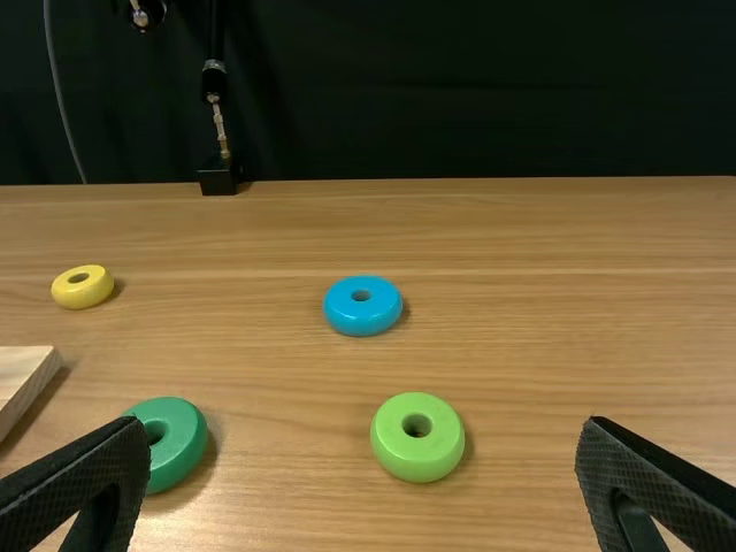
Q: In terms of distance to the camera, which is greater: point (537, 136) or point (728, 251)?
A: point (537, 136)
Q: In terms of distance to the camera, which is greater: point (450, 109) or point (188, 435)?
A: point (450, 109)
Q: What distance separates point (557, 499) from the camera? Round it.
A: around 23cm
